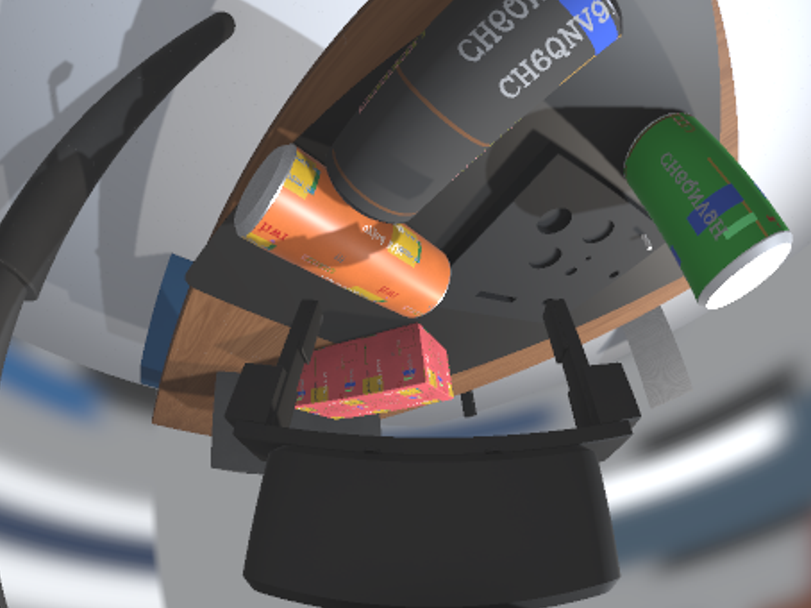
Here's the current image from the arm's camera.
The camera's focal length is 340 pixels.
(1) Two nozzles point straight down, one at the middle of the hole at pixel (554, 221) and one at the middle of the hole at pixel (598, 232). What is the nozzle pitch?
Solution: 5 cm
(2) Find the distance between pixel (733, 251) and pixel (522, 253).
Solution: 16 cm
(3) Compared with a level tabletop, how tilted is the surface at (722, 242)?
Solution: 90°
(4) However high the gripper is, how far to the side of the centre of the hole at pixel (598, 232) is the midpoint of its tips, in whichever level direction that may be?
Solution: 15 cm
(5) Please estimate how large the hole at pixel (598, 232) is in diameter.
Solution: 3 cm
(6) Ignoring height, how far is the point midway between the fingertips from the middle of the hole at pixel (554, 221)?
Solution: 10 cm
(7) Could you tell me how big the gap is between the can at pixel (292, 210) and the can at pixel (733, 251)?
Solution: 14 cm
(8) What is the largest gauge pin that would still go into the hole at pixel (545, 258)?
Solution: 3 cm
